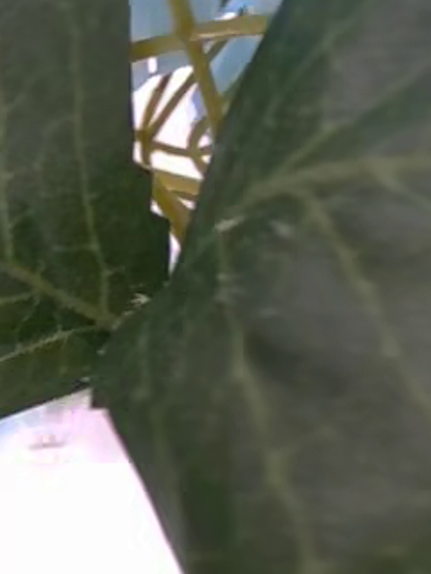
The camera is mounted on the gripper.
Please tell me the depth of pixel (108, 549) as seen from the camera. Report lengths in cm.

around 33.6 cm

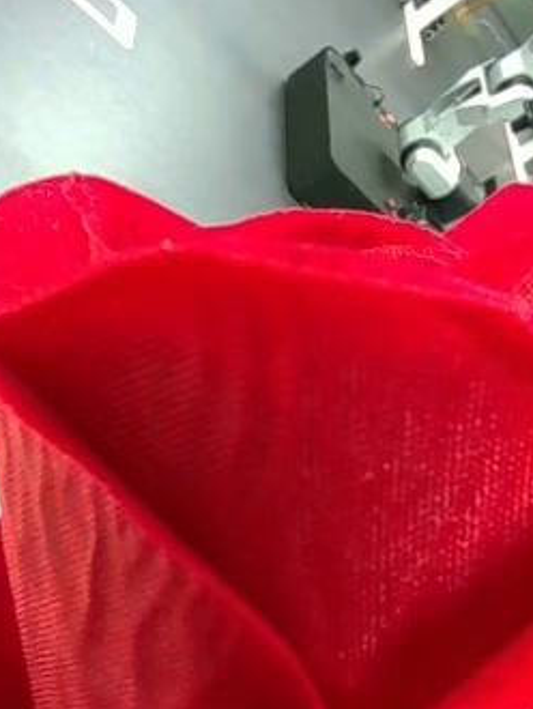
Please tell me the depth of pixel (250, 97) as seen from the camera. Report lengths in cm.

around 278.9 cm

